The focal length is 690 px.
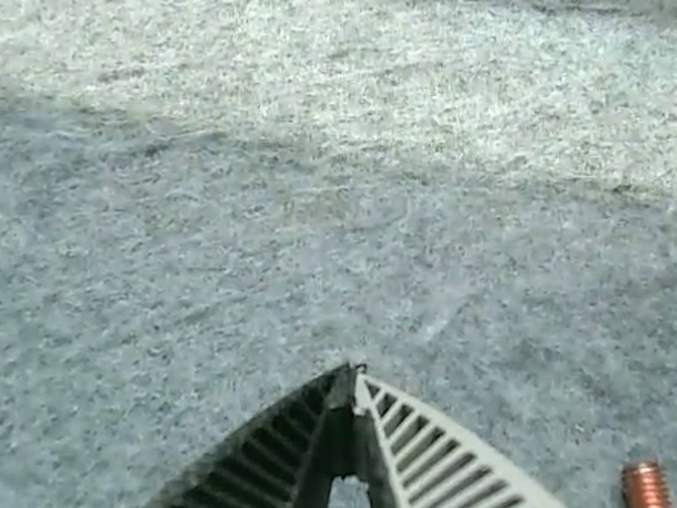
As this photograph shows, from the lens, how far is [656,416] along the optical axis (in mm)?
160

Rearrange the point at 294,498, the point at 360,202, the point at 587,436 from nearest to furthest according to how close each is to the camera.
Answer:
the point at 294,498 → the point at 587,436 → the point at 360,202

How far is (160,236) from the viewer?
0.591 feet

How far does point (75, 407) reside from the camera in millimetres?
163

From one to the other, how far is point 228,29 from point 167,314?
8.8 cm

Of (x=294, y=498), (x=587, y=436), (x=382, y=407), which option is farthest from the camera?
(x=587, y=436)

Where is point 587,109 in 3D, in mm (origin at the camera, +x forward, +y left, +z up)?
(196, -72, 42)

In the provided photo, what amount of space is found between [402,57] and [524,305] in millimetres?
82

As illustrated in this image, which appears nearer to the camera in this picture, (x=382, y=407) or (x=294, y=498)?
(x=294, y=498)

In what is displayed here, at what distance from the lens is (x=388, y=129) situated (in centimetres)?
19.3

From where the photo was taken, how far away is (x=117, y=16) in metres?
0.21

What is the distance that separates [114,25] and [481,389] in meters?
0.15

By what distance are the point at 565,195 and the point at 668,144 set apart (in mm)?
36

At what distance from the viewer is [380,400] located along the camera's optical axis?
0.12m

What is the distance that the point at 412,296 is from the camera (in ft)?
0.57

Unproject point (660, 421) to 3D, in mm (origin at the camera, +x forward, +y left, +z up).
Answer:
(160, -78, -40)

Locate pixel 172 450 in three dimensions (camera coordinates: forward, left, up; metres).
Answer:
(0.159, 0.037, -0.045)

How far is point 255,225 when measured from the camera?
7.13 inches

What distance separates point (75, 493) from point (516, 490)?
0.10m

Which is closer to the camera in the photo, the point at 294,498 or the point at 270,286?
the point at 294,498

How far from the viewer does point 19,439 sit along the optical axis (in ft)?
0.53

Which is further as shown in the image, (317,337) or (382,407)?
(317,337)

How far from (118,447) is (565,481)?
0.10 meters
